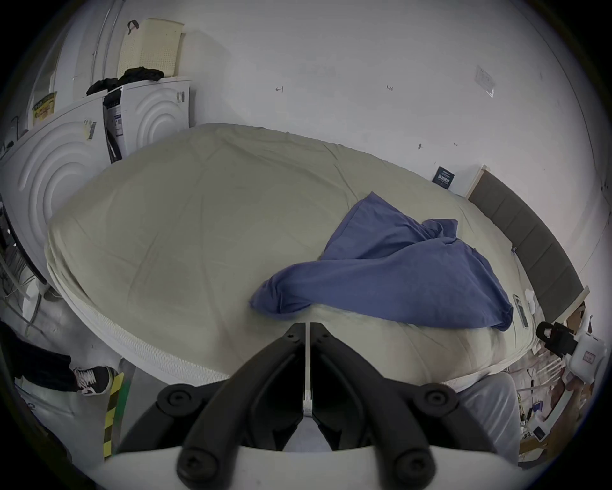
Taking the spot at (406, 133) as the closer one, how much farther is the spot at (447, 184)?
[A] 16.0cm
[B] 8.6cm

A

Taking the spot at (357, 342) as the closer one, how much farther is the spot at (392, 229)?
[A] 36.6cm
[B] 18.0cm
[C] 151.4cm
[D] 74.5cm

B

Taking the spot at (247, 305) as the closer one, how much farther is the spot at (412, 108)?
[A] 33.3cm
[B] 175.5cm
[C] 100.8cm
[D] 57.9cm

D

